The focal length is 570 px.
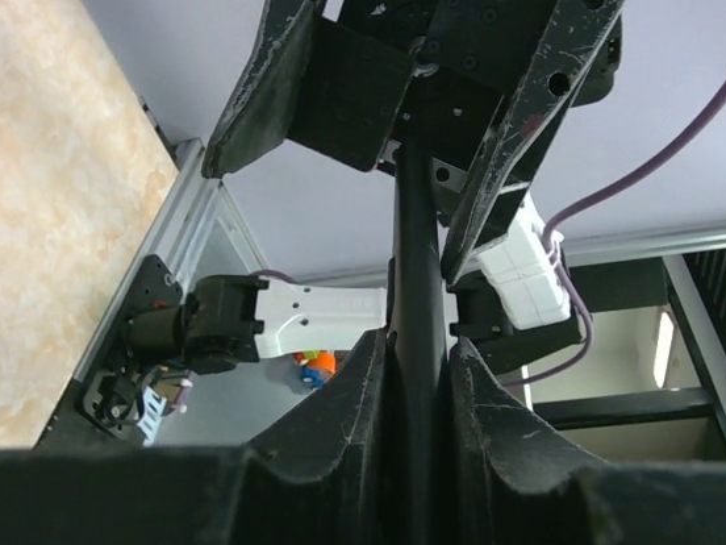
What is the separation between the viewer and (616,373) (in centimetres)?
462.7

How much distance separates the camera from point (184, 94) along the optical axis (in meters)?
0.763

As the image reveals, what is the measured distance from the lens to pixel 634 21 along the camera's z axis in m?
0.624

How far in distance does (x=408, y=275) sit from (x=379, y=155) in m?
0.102

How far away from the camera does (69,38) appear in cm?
58.7

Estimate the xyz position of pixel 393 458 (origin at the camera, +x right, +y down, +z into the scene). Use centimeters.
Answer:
(0.6, 3.4, 10.2)

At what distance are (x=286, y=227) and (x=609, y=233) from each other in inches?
20.07

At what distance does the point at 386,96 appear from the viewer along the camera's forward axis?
0.736ft

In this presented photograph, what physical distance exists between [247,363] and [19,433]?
41.0 centimetres

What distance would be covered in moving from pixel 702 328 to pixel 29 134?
4643 mm

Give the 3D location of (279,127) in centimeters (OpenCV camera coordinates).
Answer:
(-3.1, -5.4, 21.7)

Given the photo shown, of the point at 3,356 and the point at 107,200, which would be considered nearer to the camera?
the point at 3,356

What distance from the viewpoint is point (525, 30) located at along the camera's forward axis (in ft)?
0.677

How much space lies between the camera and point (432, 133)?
0.238 m

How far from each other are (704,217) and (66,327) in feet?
2.776

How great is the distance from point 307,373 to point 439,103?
0.846 meters

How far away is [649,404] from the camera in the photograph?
13.899ft

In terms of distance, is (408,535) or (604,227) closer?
(408,535)

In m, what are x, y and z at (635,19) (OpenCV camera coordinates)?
(0.313, -0.291, 0.622)

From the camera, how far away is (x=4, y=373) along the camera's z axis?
1.536 ft

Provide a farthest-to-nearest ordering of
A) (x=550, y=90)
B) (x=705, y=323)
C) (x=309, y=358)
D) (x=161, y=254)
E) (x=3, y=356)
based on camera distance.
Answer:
1. (x=705, y=323)
2. (x=309, y=358)
3. (x=161, y=254)
4. (x=3, y=356)
5. (x=550, y=90)

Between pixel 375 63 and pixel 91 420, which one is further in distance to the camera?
pixel 91 420

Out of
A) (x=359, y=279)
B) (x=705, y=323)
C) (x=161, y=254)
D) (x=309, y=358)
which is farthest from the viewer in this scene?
(x=705, y=323)
